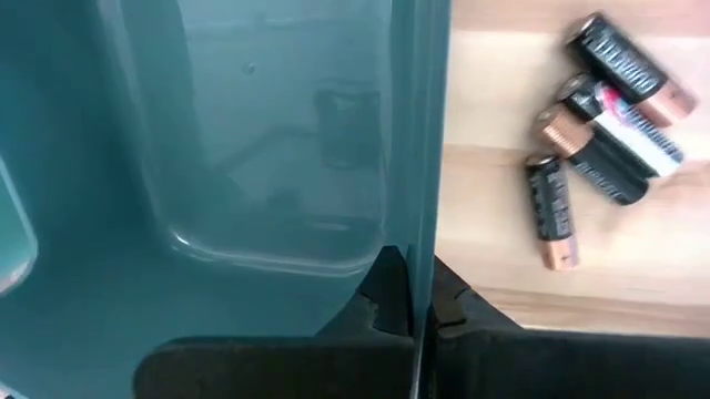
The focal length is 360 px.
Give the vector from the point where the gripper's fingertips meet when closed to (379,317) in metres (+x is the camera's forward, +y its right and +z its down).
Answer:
(-0.045, -0.007, 0.002)

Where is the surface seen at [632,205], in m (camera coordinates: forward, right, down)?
(0.151, 0.117, 0.001)

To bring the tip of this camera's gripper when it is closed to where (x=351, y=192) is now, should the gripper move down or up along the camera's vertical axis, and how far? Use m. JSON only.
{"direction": "up", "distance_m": 0.023}

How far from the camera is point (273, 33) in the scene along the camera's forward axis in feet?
0.467

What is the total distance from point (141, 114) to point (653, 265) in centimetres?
24.2

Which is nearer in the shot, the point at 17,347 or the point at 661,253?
the point at 17,347

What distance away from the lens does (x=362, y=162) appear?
15.8 cm

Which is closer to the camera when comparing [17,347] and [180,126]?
[17,347]

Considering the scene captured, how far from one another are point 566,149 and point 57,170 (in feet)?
0.660

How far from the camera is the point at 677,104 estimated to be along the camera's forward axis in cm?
12.4

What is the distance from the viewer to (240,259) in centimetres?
18.3

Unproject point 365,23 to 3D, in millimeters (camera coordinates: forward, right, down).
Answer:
(136, 3, -68)

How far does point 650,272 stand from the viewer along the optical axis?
6.34 inches

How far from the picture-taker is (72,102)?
14.6cm

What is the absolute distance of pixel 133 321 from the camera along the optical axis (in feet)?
0.474

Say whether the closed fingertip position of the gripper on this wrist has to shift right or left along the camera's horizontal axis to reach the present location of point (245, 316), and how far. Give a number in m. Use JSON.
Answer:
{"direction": "left", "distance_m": 0.059}

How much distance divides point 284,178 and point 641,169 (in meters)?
0.144

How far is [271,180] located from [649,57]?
15.8 cm

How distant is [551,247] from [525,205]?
0.020 metres

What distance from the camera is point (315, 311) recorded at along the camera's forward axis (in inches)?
6.27

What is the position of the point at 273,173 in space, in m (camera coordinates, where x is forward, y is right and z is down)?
(0.166, -0.039, -0.014)

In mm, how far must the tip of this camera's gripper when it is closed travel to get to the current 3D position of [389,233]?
59

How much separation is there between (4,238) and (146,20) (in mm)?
106

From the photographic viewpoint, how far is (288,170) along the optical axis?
16.4 centimetres

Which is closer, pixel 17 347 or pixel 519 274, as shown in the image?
pixel 17 347
